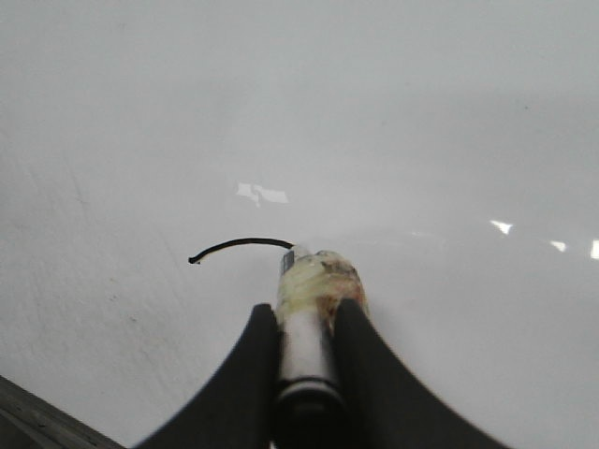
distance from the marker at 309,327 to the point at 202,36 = 174 mm
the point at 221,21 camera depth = 221 mm
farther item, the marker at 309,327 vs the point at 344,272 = the point at 344,272
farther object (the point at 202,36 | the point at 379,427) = the point at 202,36
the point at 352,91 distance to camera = 195 mm
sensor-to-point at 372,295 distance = 195 mm
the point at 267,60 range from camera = 212 mm
